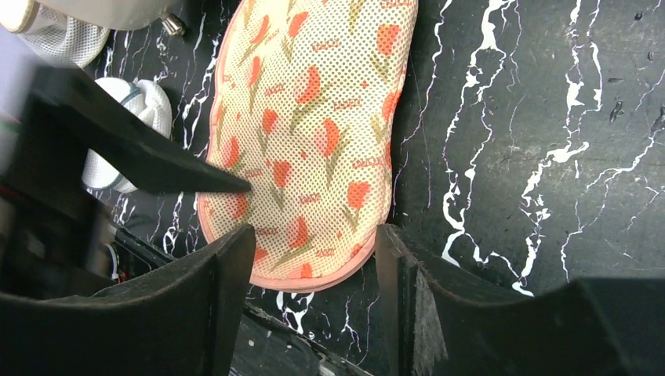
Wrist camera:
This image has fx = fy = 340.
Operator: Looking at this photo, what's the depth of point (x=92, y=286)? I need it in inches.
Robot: 6.9 in
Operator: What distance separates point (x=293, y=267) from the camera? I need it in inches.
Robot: 10.5 in
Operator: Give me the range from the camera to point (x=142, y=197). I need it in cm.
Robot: 48.1 cm
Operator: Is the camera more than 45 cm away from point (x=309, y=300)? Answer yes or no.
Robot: no
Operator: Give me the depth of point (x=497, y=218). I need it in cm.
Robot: 23.3 cm
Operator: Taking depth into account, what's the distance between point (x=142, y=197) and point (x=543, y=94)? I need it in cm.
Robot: 49.0 cm
